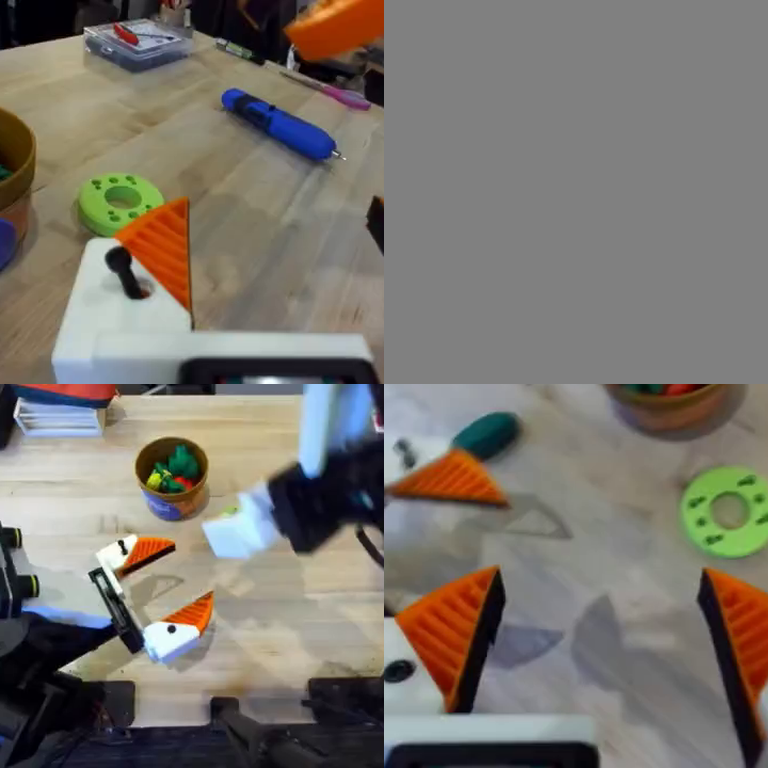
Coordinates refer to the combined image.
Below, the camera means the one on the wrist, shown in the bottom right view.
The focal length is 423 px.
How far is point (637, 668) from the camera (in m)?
0.410
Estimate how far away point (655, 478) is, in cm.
43.1
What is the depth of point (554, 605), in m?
0.430
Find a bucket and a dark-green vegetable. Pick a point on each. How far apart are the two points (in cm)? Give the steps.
Bucket: pixel (669, 393), depth ≈ 37.0 cm
Dark-green vegetable: pixel (487, 432), depth ≈ 43.0 cm
Offset across the image ≈ 17.4 cm
Depth offset = 43.0 - 37.0 = 6.0 cm
Total distance = √(offset across the image² + depth offset²) = √(17.4² + 6.0²) = 18.4 cm
